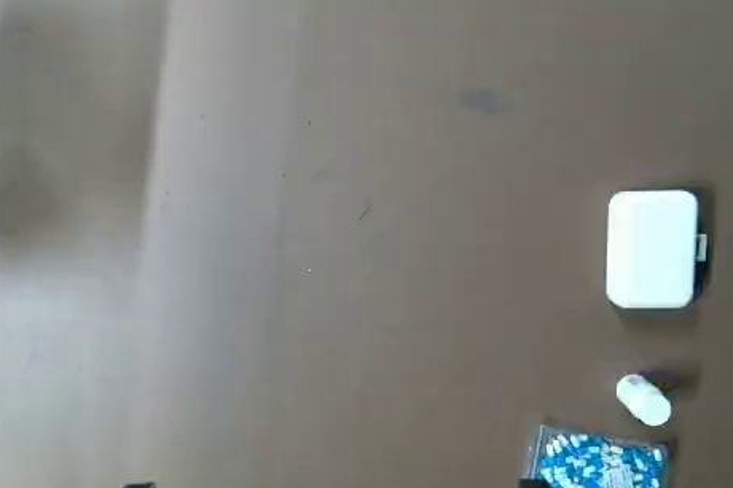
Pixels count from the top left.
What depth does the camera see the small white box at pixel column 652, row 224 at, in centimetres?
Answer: About 55.8 centimetres from the camera.
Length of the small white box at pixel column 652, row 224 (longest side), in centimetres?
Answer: Best guess, 10.8 centimetres.
